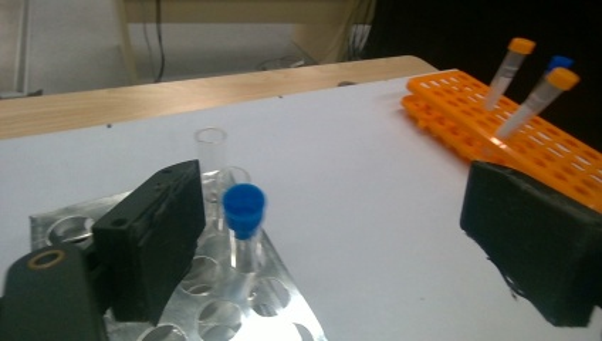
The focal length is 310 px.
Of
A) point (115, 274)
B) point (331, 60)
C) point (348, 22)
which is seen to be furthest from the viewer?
point (331, 60)

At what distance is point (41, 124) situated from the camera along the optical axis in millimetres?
320

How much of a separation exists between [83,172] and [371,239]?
253mm

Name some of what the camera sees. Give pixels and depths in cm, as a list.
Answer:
- orange rack (520, 141): 34.1 cm
- blue-capped tube (243, 206): 11.3 cm
- metal rack (234, 314): 13.0 cm

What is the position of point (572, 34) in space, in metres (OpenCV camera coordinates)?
(0.780, -0.389, 0.878)

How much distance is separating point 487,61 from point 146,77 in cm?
153.2

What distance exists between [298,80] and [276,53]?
1691 mm

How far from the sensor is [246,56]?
1948 mm

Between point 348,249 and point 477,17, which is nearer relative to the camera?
point 348,249

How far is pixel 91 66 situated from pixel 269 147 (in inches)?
68.51

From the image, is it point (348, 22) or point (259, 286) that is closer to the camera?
point (259, 286)

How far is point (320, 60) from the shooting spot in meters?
2.008

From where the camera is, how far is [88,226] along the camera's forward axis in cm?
14.8

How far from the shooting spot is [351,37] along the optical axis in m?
1.839

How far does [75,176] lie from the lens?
0.255 m

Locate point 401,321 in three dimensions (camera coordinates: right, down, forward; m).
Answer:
(0.072, 0.108, 0.220)

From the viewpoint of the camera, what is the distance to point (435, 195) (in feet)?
1.064

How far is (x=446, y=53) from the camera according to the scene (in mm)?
1226
